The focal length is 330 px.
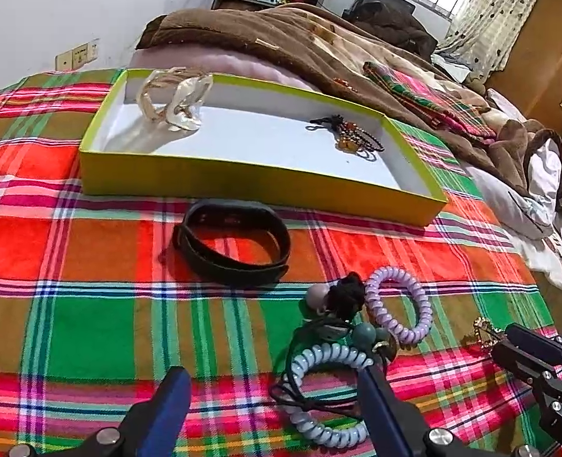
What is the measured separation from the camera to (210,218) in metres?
0.19

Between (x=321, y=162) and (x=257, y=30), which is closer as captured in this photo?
(x=321, y=162)

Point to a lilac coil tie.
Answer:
[424, 306]

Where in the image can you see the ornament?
(483, 327)

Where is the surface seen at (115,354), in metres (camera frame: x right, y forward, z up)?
(-0.075, 0.124, -0.054)

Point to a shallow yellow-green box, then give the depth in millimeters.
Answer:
(257, 177), 200 millimeters

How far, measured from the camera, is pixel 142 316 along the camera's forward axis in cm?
14.1

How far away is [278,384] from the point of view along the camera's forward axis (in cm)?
13.6

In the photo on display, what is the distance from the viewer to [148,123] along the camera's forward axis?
252 millimetres

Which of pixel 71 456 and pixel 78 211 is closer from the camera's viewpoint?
pixel 71 456

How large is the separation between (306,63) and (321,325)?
506 millimetres

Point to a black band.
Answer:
[233, 246]

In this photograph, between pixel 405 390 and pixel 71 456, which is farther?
pixel 405 390

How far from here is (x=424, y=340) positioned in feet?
0.61

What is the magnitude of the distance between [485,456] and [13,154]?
0.31 metres

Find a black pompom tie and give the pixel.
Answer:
[344,296]

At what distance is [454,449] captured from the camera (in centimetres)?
5.8

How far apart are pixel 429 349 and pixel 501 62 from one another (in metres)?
2.84

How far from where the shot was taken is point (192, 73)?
0.24m

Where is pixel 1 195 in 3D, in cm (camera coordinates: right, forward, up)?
(-18.2, 15.5, 3.3)

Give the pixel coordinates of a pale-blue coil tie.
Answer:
(320, 355)

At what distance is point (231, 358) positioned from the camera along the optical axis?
0.14 metres

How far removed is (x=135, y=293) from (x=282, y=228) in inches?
3.60
